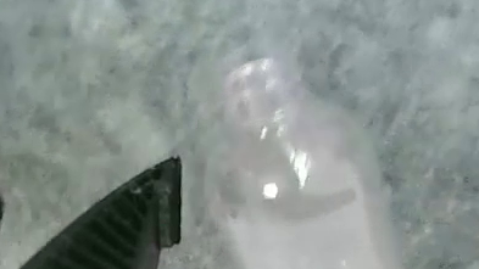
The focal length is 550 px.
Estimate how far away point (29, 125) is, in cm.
16.6
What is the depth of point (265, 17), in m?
0.145
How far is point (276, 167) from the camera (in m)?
0.164
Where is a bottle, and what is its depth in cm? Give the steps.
Location: (298, 202)
Edges: (233, 250), (388, 207)
Size in the image = sqrt((388 - 233)^2 + (250 - 207)^2) = 161 px
Physical size ≈ 5.1 cm
Distance = focal length * physical size / size in the image = 550 * 5.1 / 161 = 17.4 cm
